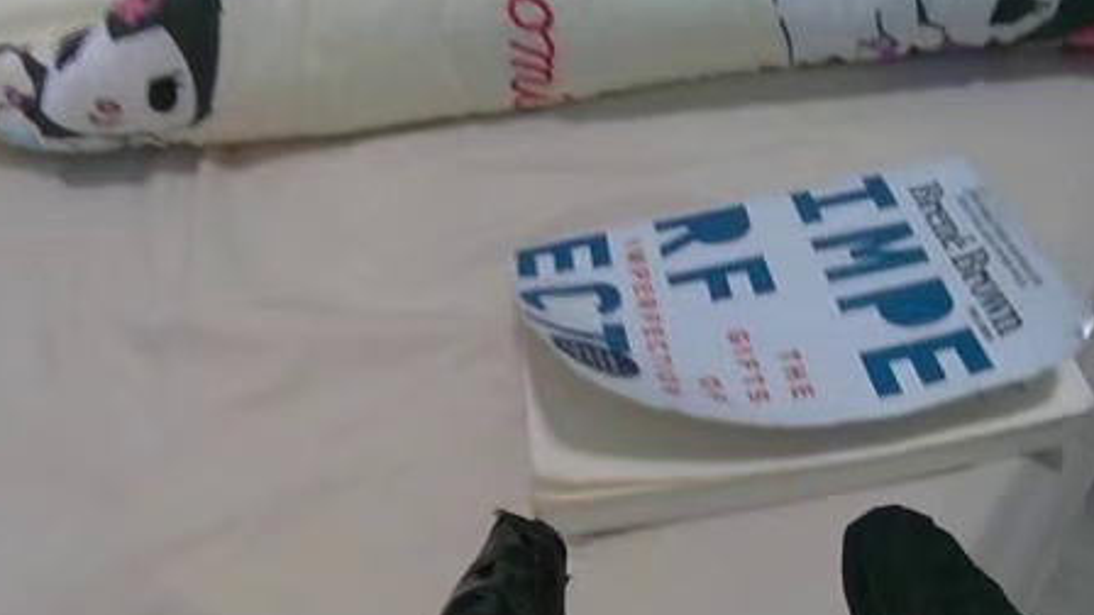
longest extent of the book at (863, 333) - 20.0 centimetres
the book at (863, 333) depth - 37.2 centimetres
